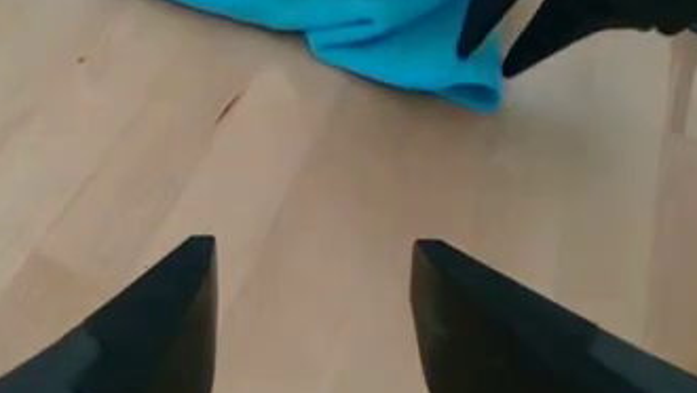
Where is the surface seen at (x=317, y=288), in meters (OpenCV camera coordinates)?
(-0.016, 0.044, 0.331)

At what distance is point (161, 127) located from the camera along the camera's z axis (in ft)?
1.187

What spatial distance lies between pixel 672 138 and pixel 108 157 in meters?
0.335

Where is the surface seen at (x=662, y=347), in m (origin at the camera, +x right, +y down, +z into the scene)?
(0.150, 0.073, 0.358)

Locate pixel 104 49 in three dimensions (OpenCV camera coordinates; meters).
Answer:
(-0.144, -0.086, 0.383)

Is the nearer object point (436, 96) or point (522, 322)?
point (522, 322)

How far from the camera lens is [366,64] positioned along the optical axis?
0.412 m

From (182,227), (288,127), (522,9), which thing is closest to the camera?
(182,227)

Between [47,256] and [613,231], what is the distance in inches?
11.63

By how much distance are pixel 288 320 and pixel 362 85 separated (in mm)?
159

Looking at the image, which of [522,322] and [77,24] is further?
[77,24]

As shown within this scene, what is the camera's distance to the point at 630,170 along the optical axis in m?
0.421

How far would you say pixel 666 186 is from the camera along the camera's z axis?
42.0 cm

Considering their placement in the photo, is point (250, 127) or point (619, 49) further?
point (619, 49)

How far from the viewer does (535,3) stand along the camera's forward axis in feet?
1.491

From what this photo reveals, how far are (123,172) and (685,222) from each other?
309mm

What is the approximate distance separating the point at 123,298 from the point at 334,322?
245 mm

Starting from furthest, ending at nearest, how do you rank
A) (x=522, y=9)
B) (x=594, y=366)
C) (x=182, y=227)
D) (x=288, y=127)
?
(x=522, y=9) > (x=288, y=127) > (x=182, y=227) > (x=594, y=366)

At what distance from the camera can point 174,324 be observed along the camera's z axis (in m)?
0.076

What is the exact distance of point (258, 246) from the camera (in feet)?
1.100

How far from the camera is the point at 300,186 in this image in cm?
36.1

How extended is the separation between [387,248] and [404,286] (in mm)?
21

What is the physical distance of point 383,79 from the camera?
1.338ft
